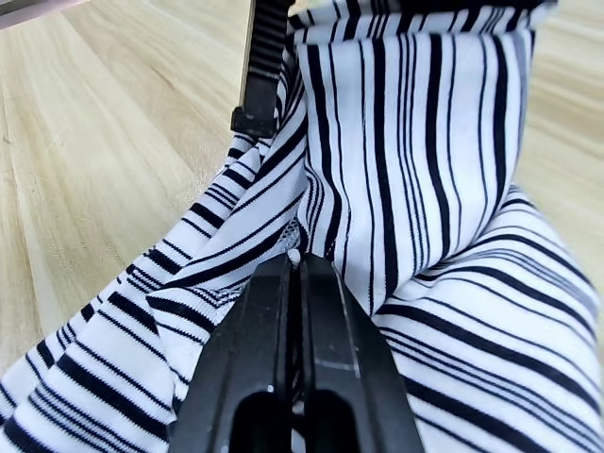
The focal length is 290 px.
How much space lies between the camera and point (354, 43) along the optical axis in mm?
90

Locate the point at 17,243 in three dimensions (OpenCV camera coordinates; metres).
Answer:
(-0.145, 0.000, 0.145)

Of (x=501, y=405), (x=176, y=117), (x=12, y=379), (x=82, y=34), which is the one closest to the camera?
(x=501, y=405)

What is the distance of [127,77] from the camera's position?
250 mm

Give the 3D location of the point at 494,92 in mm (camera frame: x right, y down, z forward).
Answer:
(62, -48, 92)

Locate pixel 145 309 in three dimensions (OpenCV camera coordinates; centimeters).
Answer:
(-5.6, 2.4, 10.3)

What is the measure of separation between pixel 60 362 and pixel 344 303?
0.322 feet

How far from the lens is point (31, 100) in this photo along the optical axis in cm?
24.2

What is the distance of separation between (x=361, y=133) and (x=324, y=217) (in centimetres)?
3.1

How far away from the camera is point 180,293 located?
0.342ft

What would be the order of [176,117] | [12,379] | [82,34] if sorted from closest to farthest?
1. [12,379]
2. [176,117]
3. [82,34]

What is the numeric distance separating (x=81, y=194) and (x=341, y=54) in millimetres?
159

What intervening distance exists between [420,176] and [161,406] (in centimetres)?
10.9

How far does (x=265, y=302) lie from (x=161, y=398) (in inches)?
2.02

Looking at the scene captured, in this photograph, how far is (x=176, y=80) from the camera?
0.781 ft

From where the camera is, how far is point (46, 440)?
8.1cm

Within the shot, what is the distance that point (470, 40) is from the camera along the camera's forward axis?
0.287 feet

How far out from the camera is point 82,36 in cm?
33.1

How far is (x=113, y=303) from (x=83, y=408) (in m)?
0.035

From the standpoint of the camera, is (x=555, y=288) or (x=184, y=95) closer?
(x=555, y=288)

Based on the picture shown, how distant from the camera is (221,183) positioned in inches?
5.09
